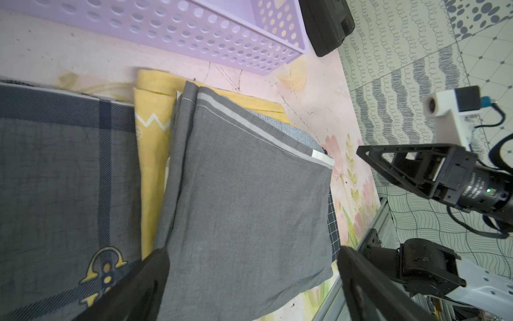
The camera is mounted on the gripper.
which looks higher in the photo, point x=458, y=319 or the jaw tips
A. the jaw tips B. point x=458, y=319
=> A
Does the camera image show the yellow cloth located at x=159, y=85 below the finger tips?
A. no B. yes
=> A
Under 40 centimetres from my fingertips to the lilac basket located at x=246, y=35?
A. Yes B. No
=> A
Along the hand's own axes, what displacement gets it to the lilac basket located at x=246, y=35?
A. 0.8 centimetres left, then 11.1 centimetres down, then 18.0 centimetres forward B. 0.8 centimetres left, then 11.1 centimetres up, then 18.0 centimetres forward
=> B
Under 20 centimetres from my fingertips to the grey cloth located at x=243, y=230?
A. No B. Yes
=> B
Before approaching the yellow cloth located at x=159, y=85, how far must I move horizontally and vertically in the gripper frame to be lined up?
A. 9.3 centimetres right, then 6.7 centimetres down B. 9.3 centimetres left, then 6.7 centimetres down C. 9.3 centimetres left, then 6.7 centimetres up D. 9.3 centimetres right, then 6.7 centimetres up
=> C
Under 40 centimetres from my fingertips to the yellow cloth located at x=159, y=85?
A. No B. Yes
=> B
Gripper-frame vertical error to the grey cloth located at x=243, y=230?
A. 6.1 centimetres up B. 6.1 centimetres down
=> B
